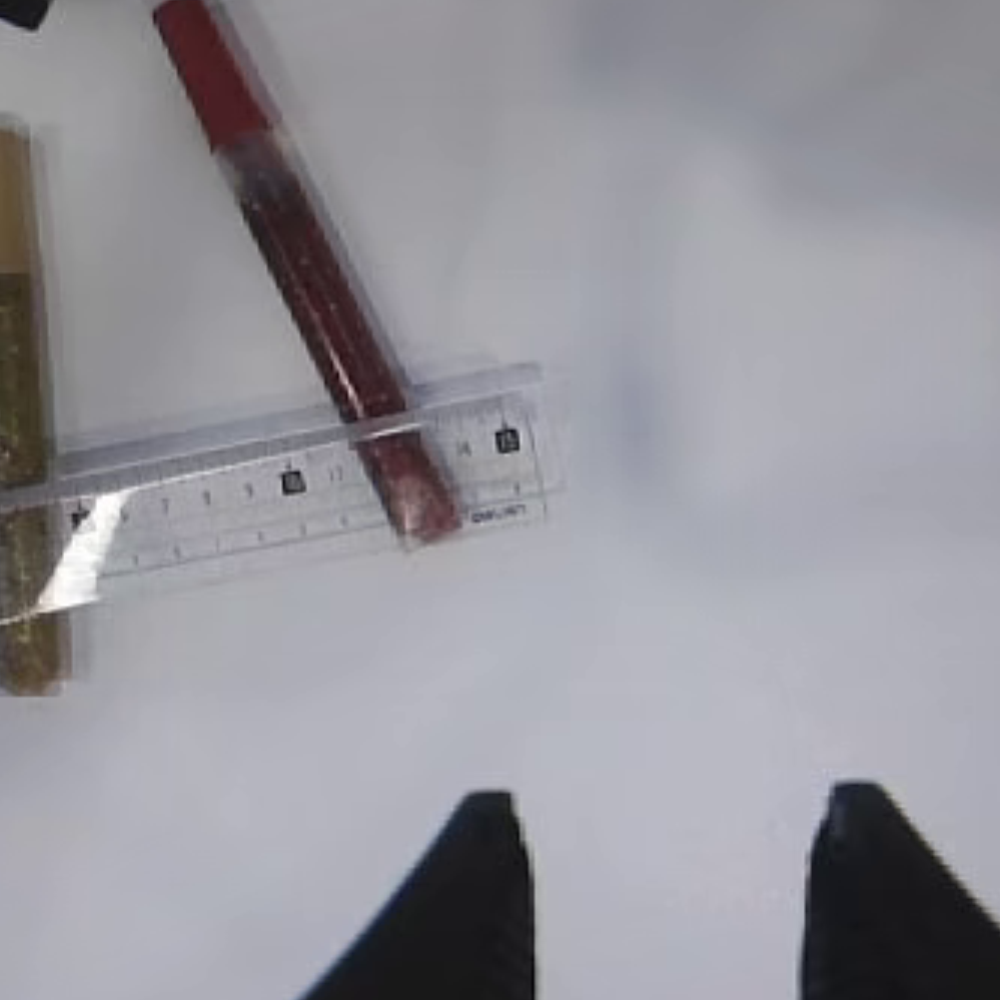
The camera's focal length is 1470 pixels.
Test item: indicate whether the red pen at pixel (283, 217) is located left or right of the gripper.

Left.

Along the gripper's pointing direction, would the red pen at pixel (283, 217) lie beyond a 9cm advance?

Yes.

